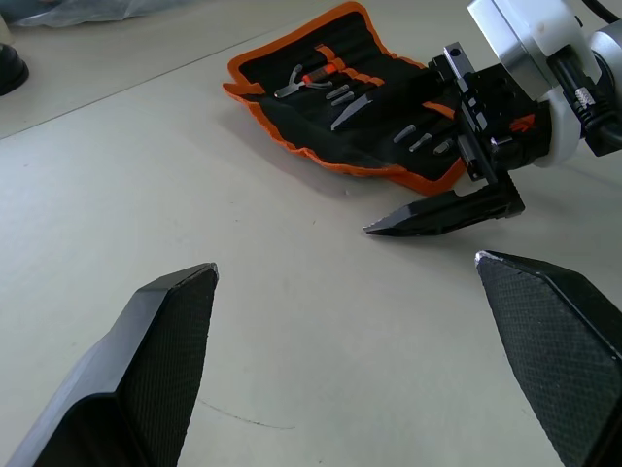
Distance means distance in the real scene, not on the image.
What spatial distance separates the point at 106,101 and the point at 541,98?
28.4 cm

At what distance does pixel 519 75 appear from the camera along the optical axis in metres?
0.160

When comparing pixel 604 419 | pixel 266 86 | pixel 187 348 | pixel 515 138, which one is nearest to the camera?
pixel 604 419

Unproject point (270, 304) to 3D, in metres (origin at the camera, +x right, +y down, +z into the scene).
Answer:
(-0.019, 0.034, 0.182)

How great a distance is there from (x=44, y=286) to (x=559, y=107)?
10.03 inches

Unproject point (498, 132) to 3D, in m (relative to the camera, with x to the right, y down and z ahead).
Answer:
(0.097, -0.051, 0.195)

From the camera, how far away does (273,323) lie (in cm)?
17.5

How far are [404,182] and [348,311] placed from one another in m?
0.099

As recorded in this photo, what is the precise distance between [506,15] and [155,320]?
0.564 ft

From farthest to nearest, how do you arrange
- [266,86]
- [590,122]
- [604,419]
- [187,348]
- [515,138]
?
1. [266,86]
2. [515,138]
3. [590,122]
4. [187,348]
5. [604,419]

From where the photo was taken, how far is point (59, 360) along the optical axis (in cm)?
15.1

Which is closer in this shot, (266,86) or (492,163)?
(492,163)

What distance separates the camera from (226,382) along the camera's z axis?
0.154 m

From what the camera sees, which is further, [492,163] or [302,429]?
[492,163]

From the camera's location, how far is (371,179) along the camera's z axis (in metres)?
0.241

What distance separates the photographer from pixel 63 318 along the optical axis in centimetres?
16.3

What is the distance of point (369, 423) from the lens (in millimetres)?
150

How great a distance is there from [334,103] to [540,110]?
0.142 m

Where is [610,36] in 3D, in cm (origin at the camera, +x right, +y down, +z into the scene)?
(14.9, -9.7, 18.6)

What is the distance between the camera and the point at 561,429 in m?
0.068

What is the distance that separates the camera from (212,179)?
23.2 centimetres

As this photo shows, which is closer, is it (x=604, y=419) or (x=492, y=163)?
(x=604, y=419)

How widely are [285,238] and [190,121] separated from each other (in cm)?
12.6
